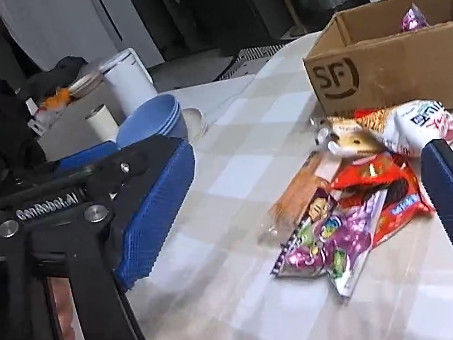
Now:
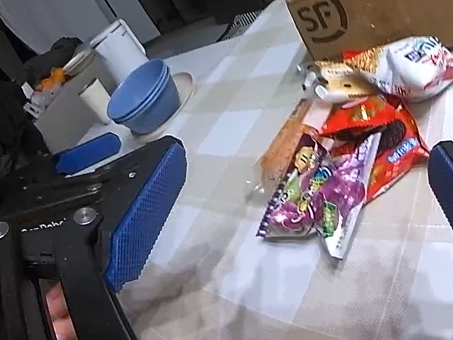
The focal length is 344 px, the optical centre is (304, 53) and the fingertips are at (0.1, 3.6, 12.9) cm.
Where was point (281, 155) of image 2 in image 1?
[294, 203]
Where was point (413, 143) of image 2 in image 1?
[415, 199]
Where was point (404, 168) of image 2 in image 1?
[405, 219]
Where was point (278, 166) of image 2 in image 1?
[292, 213]
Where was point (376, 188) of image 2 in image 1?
[380, 236]
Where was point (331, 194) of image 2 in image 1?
[341, 241]
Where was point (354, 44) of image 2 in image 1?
[364, 103]
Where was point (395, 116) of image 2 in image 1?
[400, 174]
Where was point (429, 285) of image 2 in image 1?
[425, 322]
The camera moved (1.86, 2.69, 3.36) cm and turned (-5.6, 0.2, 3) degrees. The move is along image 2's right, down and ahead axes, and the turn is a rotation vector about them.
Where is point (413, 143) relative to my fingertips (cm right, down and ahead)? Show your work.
Same point in image 1: (415, 199)
Lens distortion: too large to triangulate
Estimated depth ~ 28.0 cm
Right of the camera ~ 9.4 cm
Down from the camera ~ 7.8 cm
Offset = (right, down, depth) - fingertips = (9.4, 7.8, 28.0) - (0.1, 3.6, 12.9) = (9.3, 4.2, 15.1) cm
Is that point where the fingertips would close? no
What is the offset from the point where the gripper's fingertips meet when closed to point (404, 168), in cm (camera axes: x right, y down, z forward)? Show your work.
Same point in image 1: (405, 219)
Lens distortion: too large to triangulate
Estimated depth ~ 27.0 cm
Right of the camera ~ 8.4 cm
Down from the camera ~ 9.6 cm
Offset = (right, down, depth) - fingertips = (8.4, 9.6, 27.0) - (0.1, 3.6, 12.9) = (8.3, 6.0, 14.1) cm
Is that point where the fingertips would close? no
